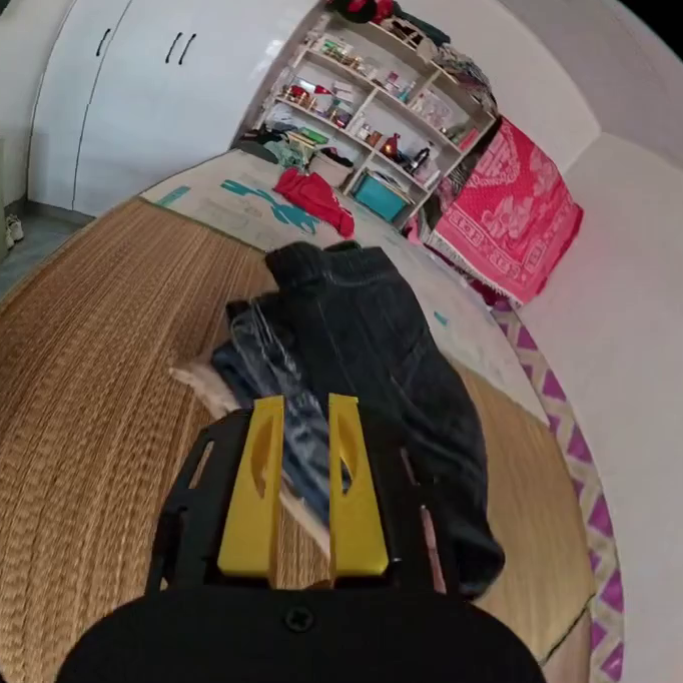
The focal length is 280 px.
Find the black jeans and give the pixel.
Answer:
[391, 352]

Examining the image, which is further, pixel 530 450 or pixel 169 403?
pixel 530 450

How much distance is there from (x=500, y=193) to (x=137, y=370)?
99.12 inches

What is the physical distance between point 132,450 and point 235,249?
2.126ft

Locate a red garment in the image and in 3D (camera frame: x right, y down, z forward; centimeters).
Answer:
(315, 197), at (-12.0, -79.3, 149.5)

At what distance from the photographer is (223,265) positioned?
2.340ft

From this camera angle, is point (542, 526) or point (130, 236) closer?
point (130, 236)

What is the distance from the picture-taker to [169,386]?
412mm

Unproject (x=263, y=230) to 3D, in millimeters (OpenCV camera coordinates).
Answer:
(-268, -410, 990)

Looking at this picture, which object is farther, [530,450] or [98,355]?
[530,450]

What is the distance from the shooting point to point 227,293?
64.7 cm

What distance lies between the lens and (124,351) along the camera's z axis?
1.316 ft

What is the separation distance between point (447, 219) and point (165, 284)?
2.083m

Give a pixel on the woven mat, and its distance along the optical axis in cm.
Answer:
[75, 414], 28.7 cm

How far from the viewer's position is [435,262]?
2.296 meters

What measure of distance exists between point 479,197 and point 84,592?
2.672 m

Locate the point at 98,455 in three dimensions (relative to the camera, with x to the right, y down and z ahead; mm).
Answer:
(-331, 137, 274)

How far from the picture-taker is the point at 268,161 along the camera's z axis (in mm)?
1862

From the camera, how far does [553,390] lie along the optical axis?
1.834 meters

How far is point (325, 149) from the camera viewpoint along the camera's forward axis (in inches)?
87.75
